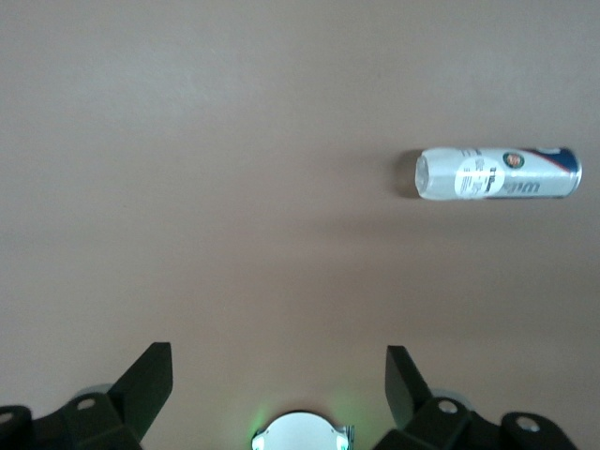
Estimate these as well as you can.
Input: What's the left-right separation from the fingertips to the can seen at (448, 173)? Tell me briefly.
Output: Just about 21.1 centimetres right.
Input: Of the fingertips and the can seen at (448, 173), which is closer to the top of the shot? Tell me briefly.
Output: The can seen at (448, 173) is nearer the top of the shot than the fingertips.
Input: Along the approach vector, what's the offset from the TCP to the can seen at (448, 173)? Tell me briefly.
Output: About 34.7 centimetres along the axis.
